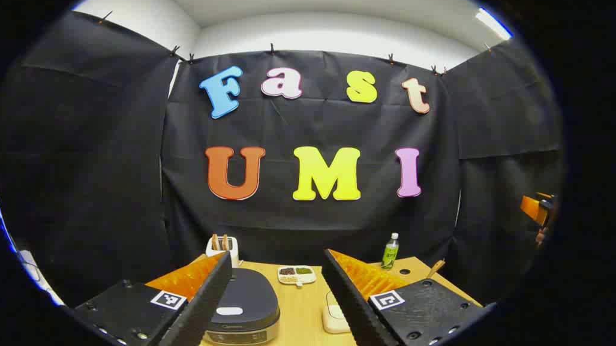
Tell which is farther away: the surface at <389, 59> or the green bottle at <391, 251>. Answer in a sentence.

The surface at <389, 59> is more distant.

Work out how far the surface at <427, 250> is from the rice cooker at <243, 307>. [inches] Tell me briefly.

Roughly 45.9 inches.

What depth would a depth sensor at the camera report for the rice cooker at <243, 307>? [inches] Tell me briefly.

Approximately 10.5 inches.

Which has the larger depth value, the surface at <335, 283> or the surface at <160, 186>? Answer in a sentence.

The surface at <160, 186> is more distant.

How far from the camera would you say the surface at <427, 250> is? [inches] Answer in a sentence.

The camera is 37.8 inches from the surface at <427, 250>.

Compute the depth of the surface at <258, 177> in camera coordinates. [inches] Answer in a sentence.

I'd estimate 35.3 inches.

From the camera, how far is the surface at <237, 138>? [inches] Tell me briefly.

Close to 35.2 inches.

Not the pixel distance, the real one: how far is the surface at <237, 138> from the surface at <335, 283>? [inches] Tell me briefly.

Approximately 36.1 inches.

